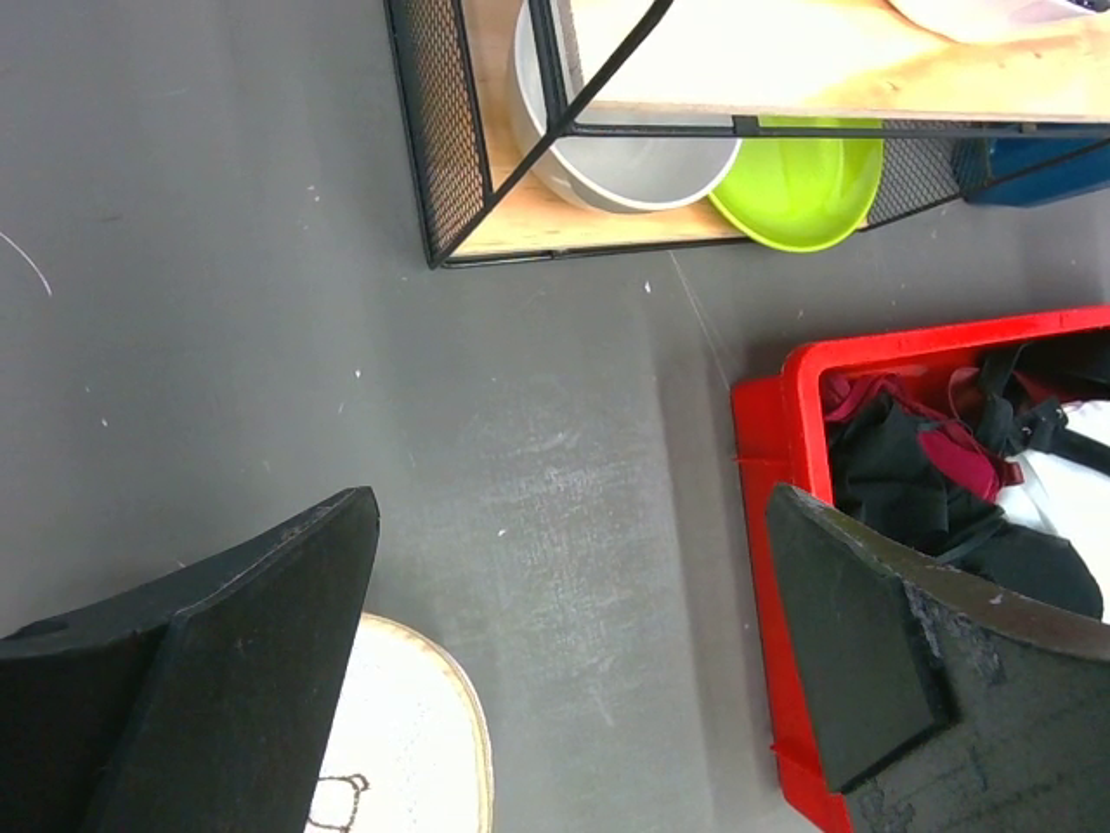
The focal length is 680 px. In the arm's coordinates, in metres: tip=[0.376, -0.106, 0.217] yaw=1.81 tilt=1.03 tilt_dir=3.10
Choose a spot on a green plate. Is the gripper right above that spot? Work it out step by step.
Green plate: pixel (795, 195)
Where the gripper would land: (405, 494)
Offset right in the picture ~ 0.228 m
Offset up in the picture ~ 0.179 m
Picture right, in the arm's axes = (cos(yaw), sin(yaw)) = (cos(1.81), sin(1.81)) = (-0.237, 0.972)
Picture up, in the arm's axes = (-sin(yaw), cos(yaw)) = (-0.972, -0.237)
Move = offset right * picture right + offset up * picture up = 0.228 * (-0.237, 0.972) + 0.179 * (-0.972, -0.237) = (-0.228, 0.179) m
Goal = tip + move = (0.376, -0.106) + (-0.228, 0.179) = (0.148, 0.073) m
Distance to move = sqrt((-0.228)**2 + 0.179**2) = 0.290 m
Lined up (within 0.02 m)? 0.290 >= 0.02, so no
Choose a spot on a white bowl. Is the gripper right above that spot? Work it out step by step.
White bowl: pixel (649, 163)
Where the gripper would land: (405, 494)
Offset right in the picture ~ 0.108 m
Offset up in the picture ~ 0.163 m
Picture right, in the arm's axes = (cos(yaw), sin(yaw)) = (cos(1.81), sin(1.81)) = (-0.237, 0.972)
Picture up, in the arm's axes = (-sin(yaw), cos(yaw)) = (-0.972, -0.237)
Move = offset right * picture right + offset up * picture up = 0.108 * (-0.237, 0.972) + 0.163 * (-0.972, -0.237) = (-0.184, 0.066) m
Goal = tip + move = (0.376, -0.106) + (-0.184, 0.066) = (0.192, -0.040) m
Distance to move = sqrt((-0.184)**2 + 0.066**2) = 0.195 m
Lined up (within 0.02 m)? 0.195 >= 0.02, so no
